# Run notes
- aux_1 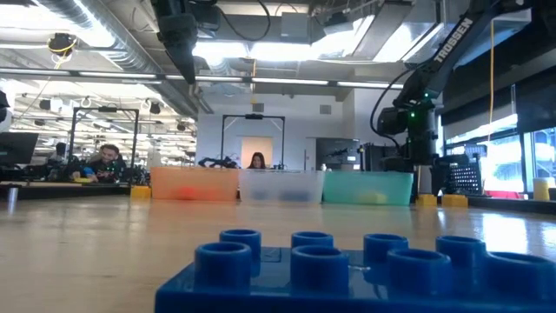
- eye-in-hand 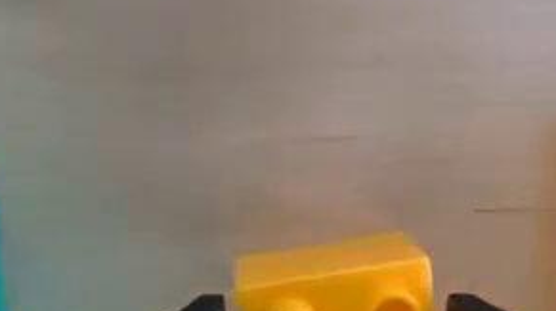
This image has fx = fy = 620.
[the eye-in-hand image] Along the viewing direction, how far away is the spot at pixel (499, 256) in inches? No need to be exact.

5 inches.

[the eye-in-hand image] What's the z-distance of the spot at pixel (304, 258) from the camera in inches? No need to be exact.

4 inches.

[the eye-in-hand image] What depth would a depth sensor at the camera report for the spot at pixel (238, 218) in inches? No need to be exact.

5 inches.

